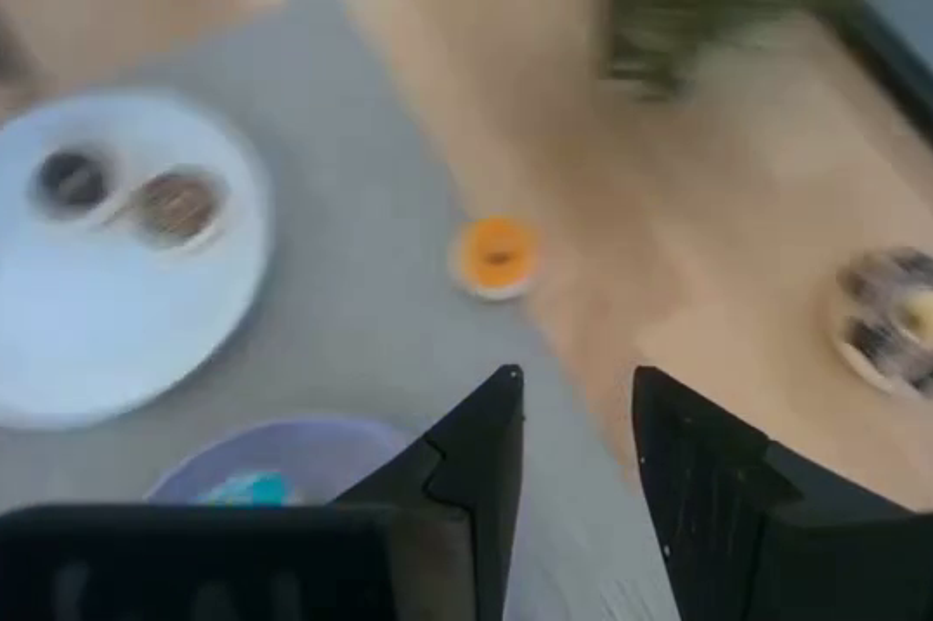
If the photo is rotated 180 degrees, on which side of the dark brown mini at <71, 177> does the orange mini donut at <493, 255> appear, right or left? Return JSON.
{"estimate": "left"}
To back off from the chocolate donut at <913, 318>, should the gripper head left or right in the camera's view? Return JSON.
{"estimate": "left"}
To put the dark brown mini at <71, 177> at the image centre by sliding the object itself, should it move left or right? Return JSON.
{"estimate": "right"}
For an arm entering from the right edge of the camera's view, which of the tan mini at <176, 205> or the chocolate donut at <913, 318> is first in line? Return JSON.
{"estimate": "the chocolate donut"}
